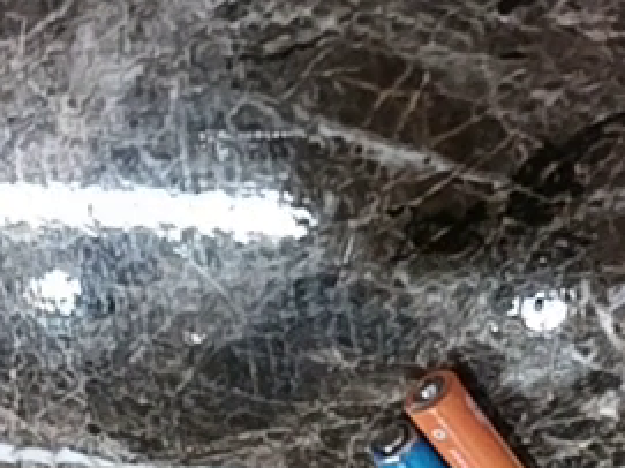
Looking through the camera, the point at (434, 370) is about 0.135 metres away.
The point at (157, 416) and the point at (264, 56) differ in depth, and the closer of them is the point at (264, 56).
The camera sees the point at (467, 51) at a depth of 0.109 metres.
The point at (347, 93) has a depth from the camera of 0.115 metres.
